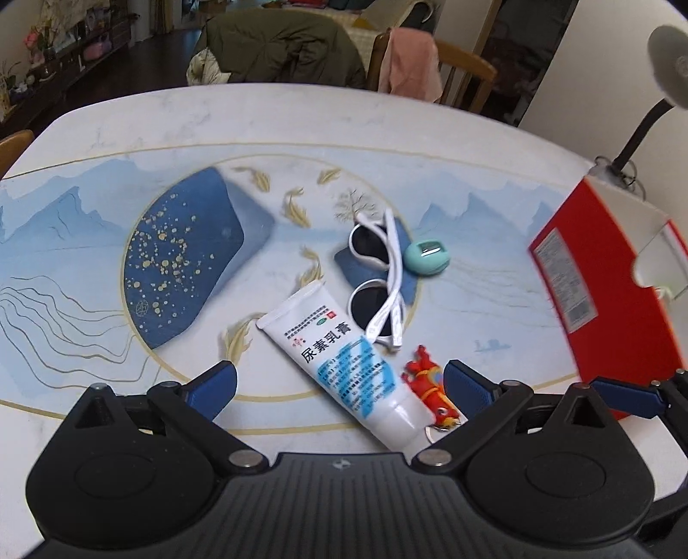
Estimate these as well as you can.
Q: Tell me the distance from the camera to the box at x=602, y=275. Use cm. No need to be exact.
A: 21 cm
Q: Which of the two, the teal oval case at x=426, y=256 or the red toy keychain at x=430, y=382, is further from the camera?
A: the teal oval case
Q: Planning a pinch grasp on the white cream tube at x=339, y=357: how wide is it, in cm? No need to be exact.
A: 4 cm
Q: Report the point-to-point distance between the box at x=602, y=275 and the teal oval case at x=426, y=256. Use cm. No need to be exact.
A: 16 cm
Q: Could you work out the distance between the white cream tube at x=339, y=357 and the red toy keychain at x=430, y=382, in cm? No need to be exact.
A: 6 cm
